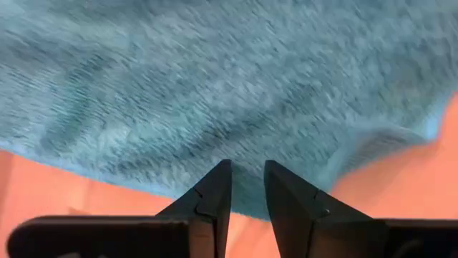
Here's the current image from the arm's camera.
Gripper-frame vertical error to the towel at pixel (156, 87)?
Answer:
up by 3.8cm
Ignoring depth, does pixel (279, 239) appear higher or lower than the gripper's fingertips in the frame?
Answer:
lower
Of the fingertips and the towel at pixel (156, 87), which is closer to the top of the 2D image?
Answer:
the towel at pixel (156, 87)
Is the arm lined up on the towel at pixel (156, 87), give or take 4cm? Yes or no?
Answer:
no
